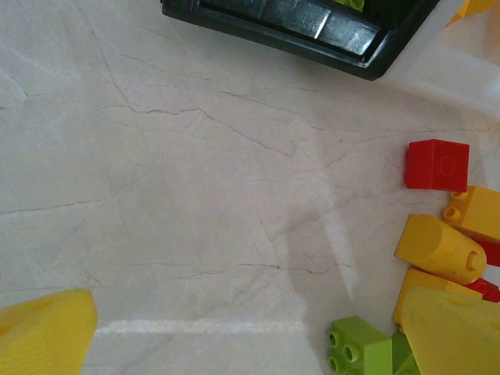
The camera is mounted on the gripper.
How far laterally do the gripper fingers have to travel to be aligned with the white bin at (461, 70)? (in m)
0.122 m to the right

Project the fingertip-to-white bin at (461, 70) vector onto the approach axis: how long is it? (in m)
approx. 0.115 m

up or down in the cam view to aim at the white bin at (461, 70)
up

